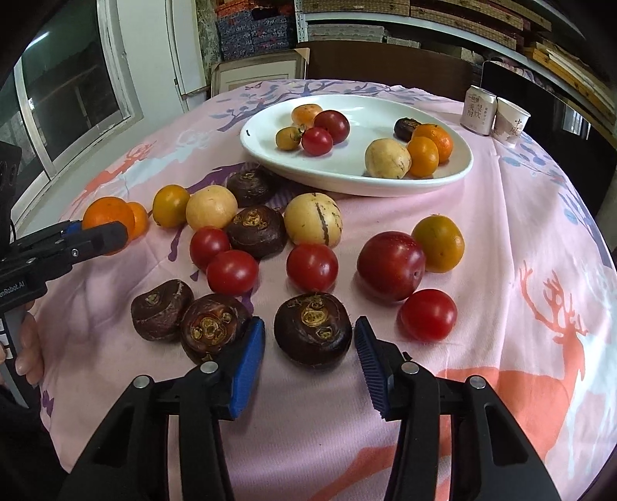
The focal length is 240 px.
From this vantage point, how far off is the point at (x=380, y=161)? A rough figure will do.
17 centimetres
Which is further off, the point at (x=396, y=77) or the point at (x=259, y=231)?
the point at (x=396, y=77)
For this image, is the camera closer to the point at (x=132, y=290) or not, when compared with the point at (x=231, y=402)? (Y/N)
N
